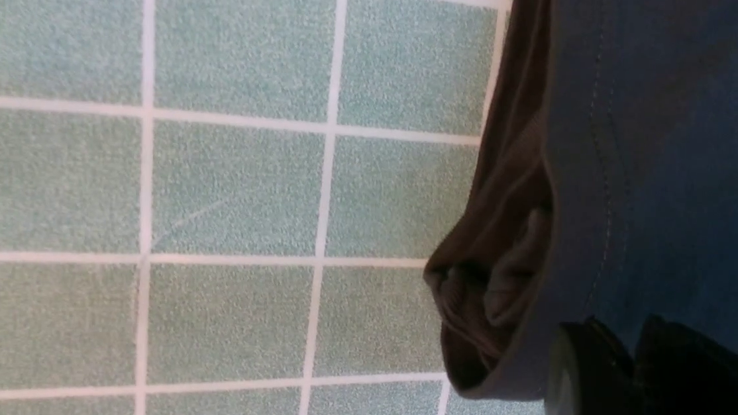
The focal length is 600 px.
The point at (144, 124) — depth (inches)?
About 6.3 inches.
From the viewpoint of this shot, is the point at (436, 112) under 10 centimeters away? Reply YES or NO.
NO.
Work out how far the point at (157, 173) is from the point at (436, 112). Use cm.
About 8.1 centimeters.
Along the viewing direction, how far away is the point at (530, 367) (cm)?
About 14.9 centimeters.
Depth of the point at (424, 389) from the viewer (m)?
About 0.198 meters.
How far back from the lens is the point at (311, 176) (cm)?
About 17.3 centimeters.
